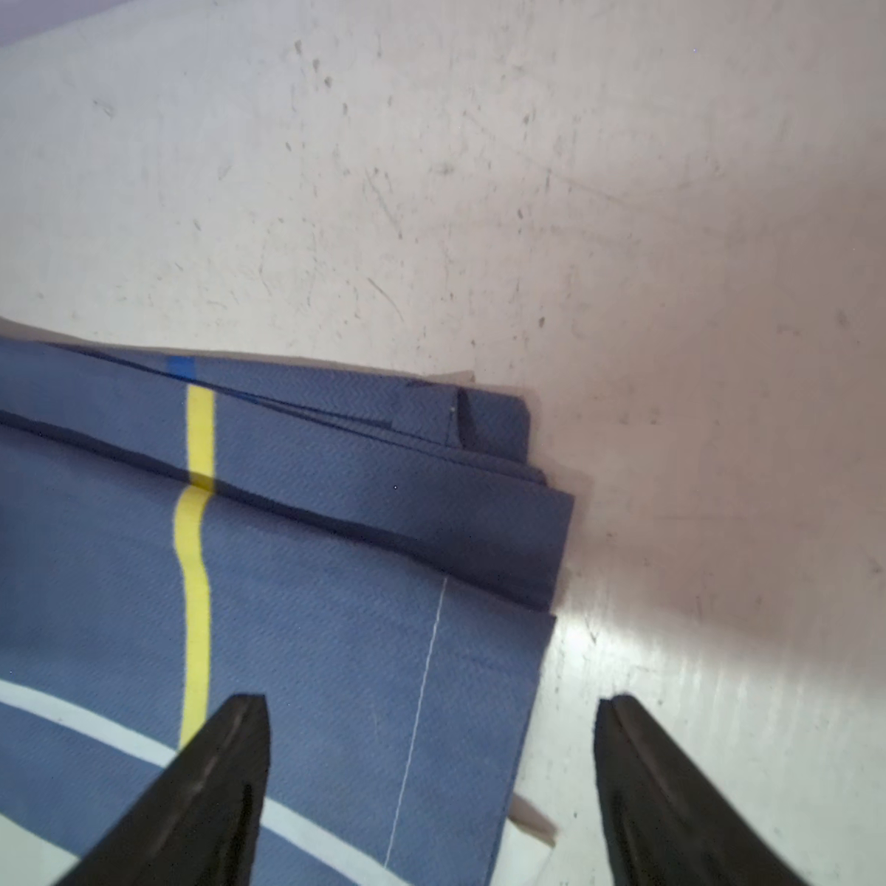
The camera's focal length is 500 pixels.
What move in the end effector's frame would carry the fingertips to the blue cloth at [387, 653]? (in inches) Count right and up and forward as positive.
[-0.7, -0.9, 1.5]
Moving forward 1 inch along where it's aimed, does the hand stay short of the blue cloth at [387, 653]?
yes
